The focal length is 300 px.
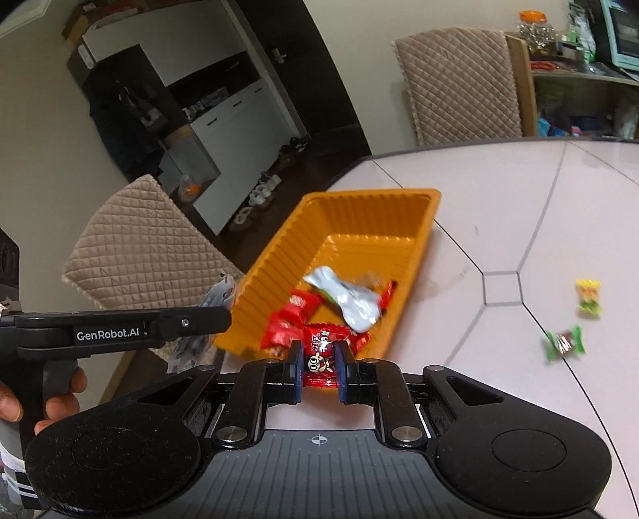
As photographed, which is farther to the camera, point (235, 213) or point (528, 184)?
point (235, 213)

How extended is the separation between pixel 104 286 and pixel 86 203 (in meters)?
1.291

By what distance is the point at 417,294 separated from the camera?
340mm

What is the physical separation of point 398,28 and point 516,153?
0.918 meters

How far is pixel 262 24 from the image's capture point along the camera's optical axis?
7.045ft

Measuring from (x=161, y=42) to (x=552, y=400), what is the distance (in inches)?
106.04

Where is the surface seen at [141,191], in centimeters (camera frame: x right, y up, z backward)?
(-55.7, 26.5, -78.8)

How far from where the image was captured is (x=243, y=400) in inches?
2.82

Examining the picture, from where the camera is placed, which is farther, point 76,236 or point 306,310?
point 76,236

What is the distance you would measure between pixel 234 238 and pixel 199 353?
2.146m

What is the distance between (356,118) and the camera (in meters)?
2.721

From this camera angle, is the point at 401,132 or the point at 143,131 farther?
the point at 143,131

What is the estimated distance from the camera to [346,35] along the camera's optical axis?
0.989m

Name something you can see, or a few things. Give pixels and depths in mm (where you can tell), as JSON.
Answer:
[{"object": "yellow candy", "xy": [588, 295]}, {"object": "small red candy packet", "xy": [320, 353], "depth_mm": 138}, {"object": "green candy", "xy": [564, 339], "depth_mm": 206}, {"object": "silver wrapper", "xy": [344, 297], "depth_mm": 344}]

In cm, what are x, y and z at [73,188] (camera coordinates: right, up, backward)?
(-157.8, 56.3, -136.1)

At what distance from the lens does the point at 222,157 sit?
7.086 ft

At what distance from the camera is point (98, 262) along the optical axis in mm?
689

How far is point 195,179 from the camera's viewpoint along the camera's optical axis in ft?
6.904
